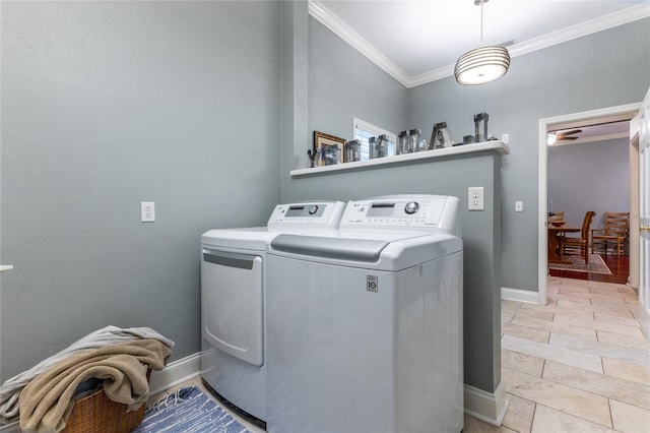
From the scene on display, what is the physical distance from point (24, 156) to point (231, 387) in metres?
1.45

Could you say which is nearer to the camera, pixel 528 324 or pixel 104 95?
pixel 104 95

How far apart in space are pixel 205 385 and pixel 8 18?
6.68ft

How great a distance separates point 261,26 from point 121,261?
2.01 metres

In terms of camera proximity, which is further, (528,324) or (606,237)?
(606,237)

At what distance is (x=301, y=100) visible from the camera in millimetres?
2480

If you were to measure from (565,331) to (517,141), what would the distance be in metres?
2.05

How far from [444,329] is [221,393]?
122cm

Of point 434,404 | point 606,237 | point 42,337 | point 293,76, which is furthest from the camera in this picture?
point 606,237

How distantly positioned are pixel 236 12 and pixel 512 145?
3.17 meters

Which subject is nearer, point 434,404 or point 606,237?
point 434,404

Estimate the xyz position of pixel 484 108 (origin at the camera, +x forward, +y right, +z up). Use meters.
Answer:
(3.61, 1.98, 1.34)

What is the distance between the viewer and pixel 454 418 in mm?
1256

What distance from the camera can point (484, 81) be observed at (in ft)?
8.96

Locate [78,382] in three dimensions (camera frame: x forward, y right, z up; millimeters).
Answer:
(1112, -941, -635)

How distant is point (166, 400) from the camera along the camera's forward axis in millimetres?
1582

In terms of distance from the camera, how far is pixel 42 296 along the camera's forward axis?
134 centimetres

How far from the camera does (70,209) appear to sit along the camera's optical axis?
1414mm

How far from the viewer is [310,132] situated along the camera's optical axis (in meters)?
2.75

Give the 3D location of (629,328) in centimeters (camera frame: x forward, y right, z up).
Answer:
(249, 260, -96)

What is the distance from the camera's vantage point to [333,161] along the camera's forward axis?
2209 mm

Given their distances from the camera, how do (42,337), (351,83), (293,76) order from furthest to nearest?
(351,83), (293,76), (42,337)

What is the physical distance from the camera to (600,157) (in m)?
7.09
